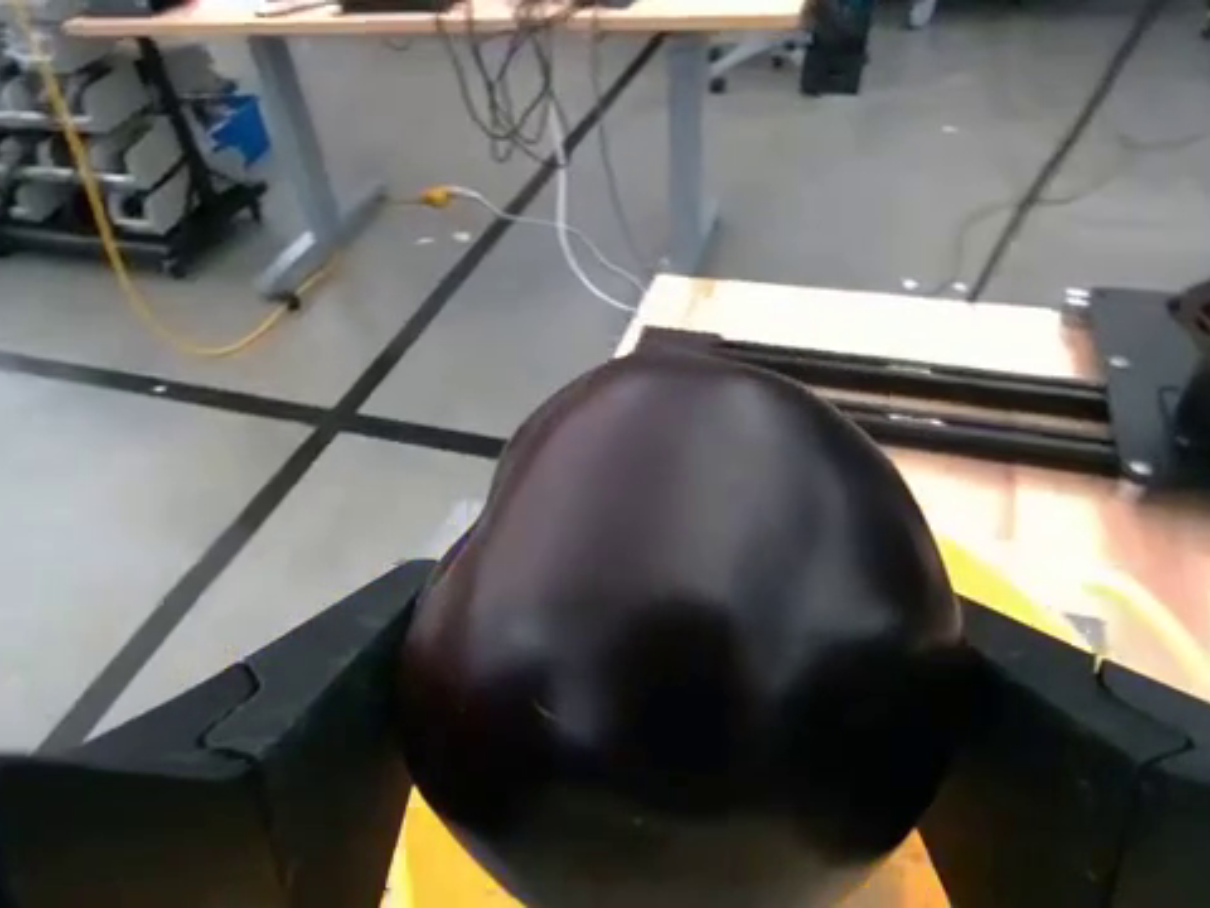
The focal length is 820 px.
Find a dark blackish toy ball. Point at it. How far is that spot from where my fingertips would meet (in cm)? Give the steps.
Where the fingertips would meet: at (649, 604), depth ≈ 11.0 cm
Dark blackish toy ball: at (681, 667), depth ≈ 6.9 cm
Forward = object depth - fingertip depth = 6.9 - 11.0 = -4.1 cm
Right of the fingertips ≈ -0.1 cm
Down from the fingertips ≈ -0.2 cm
Distance = sqrt(forward^2 + right^2 + down^2) = sqrt((-4.1)^2 + (-0.1)^2 + (-0.2)^2) = 4.1 cm
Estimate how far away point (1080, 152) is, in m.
2.69
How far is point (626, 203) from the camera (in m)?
2.71
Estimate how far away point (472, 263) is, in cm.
254.4
